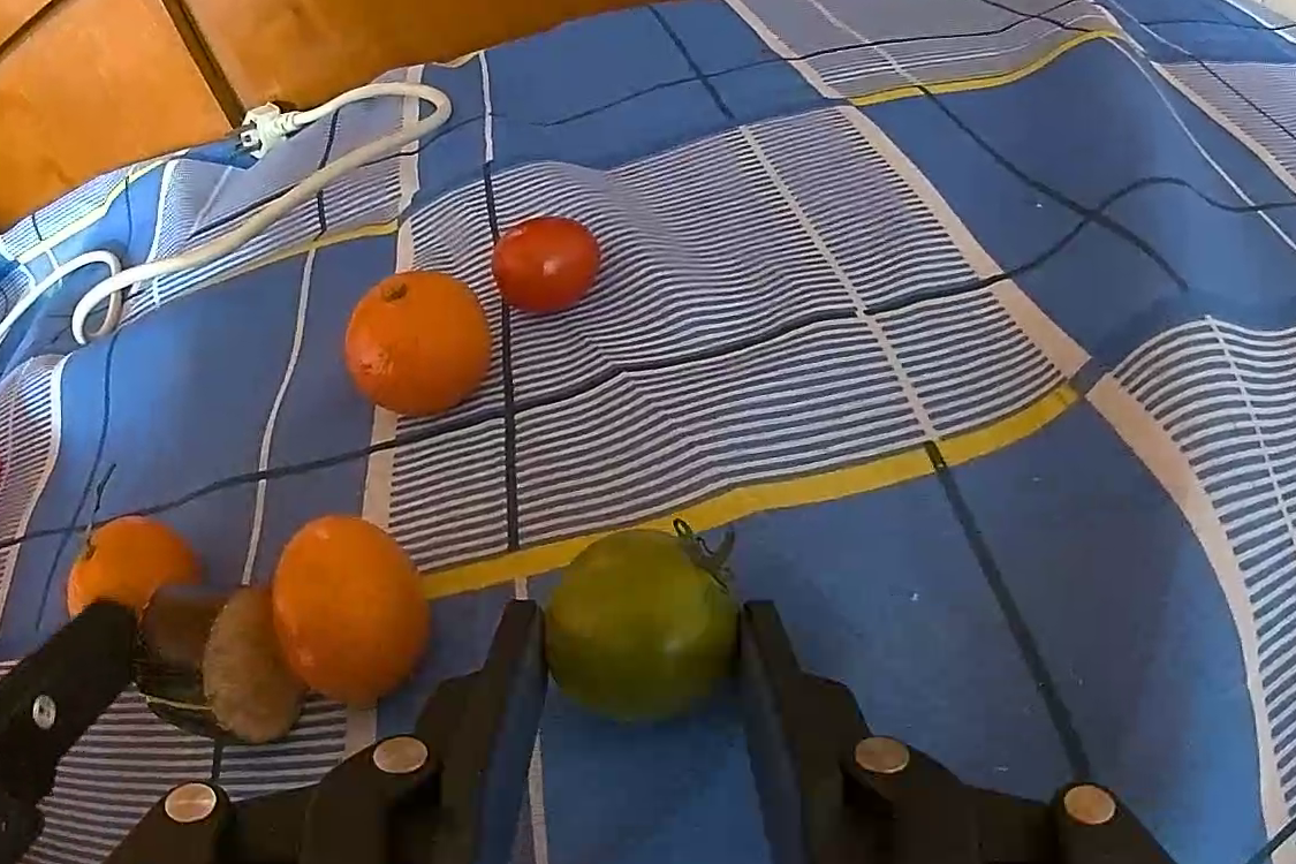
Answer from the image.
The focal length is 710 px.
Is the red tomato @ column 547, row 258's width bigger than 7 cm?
No.
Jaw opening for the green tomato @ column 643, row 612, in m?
0.030 m, roughly.
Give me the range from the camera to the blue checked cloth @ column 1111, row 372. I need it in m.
Maybe 0.131 m.
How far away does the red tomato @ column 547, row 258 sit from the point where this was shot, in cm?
Somewhere near 18.9 cm.
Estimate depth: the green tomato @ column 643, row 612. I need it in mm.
The depth is 104 mm.
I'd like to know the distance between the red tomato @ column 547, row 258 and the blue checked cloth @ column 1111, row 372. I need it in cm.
Roughly 14.5 cm in a straight line.
